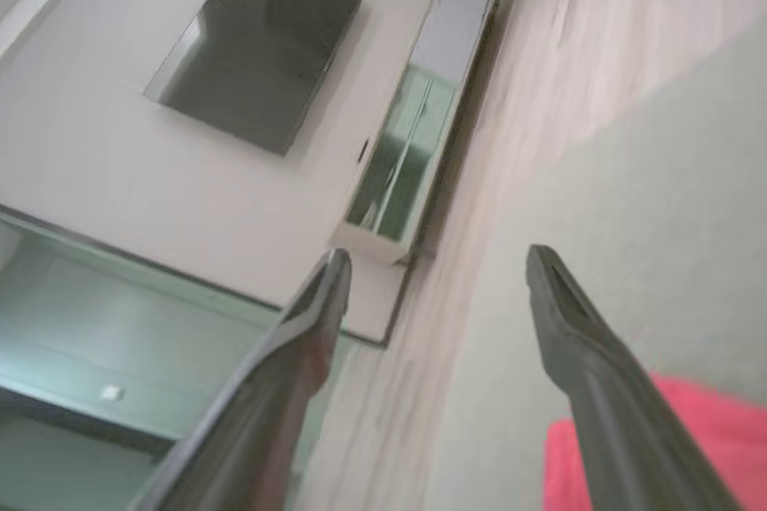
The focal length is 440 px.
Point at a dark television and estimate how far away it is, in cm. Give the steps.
Position in the image: (256, 41)
Endpoints: (197, 14), (324, 78)
Span in the image = sqrt((324 - 197)^2 + (78 - 14)^2) = 142 px
Physical span: about 72.4 cm
Distance = focal length * physical span / span in the image = 440 * 72.4 / 142 = 224.3 cm
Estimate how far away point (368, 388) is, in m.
2.298
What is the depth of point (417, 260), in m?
2.448
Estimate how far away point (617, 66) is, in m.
1.216
